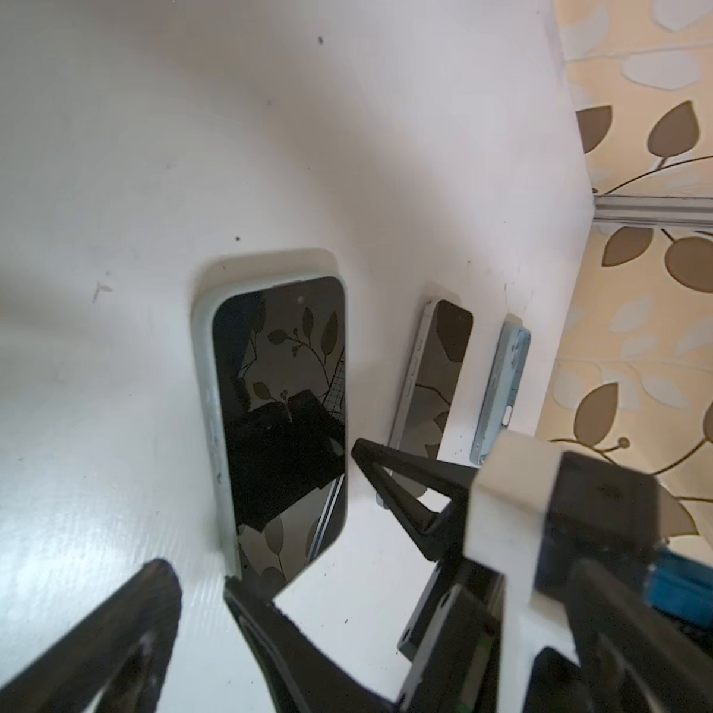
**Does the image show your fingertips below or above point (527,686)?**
above

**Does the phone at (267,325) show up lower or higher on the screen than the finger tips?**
higher

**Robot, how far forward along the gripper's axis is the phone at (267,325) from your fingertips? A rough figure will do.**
9 centimetres

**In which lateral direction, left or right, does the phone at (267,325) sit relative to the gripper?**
left

